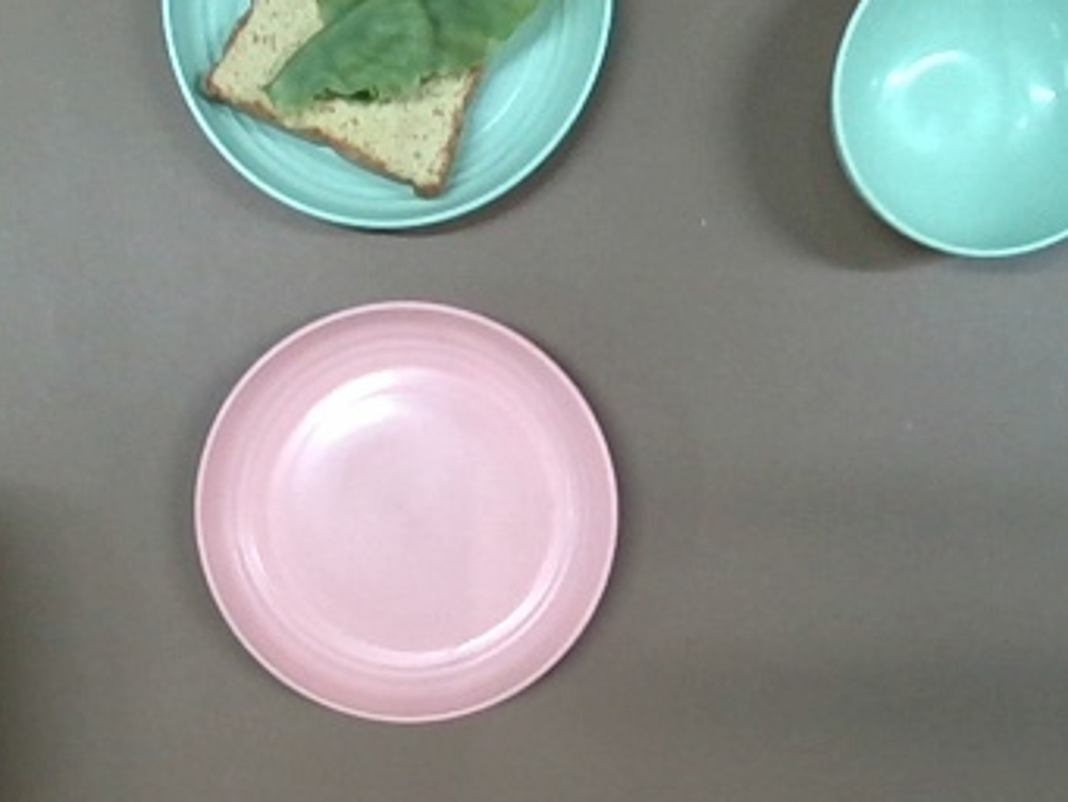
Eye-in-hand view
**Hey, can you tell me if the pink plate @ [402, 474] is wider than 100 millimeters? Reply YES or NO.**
YES

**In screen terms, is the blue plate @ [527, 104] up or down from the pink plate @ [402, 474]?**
up

